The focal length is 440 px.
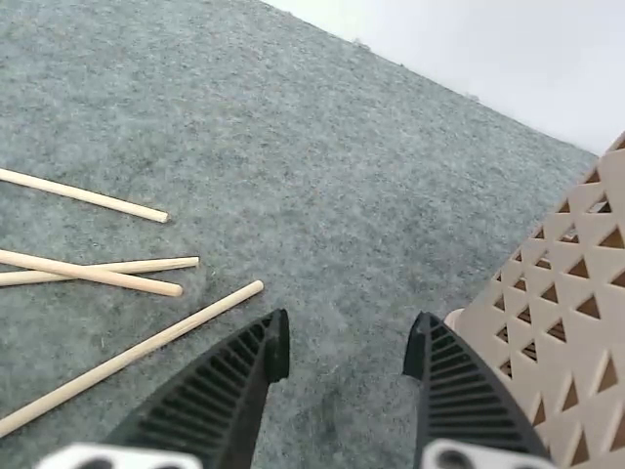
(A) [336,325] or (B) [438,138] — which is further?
(B) [438,138]

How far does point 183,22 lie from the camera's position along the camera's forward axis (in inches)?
12.12

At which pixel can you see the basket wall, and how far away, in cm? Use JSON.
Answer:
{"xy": [562, 313], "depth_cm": 13.8}

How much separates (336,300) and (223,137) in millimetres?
114

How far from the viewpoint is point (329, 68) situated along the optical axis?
311mm

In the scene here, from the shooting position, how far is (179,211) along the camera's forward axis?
0.219m

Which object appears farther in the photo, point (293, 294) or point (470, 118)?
point (470, 118)

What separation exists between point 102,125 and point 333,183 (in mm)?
130

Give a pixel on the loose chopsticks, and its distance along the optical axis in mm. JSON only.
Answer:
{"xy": [128, 357], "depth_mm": 176}

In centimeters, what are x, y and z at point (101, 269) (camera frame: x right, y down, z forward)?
(-8.9, 1.6, 19.1)

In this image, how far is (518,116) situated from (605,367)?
26.5 centimetres

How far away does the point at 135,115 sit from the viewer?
0.249m

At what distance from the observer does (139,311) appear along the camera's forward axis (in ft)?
0.618

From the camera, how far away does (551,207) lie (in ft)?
0.907

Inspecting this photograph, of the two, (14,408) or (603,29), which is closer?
(14,408)

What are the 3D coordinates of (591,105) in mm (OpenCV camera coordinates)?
(198, -89, 310)

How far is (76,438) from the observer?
0.157 m

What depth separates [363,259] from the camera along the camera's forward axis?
224 mm

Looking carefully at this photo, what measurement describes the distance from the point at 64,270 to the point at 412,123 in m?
0.221
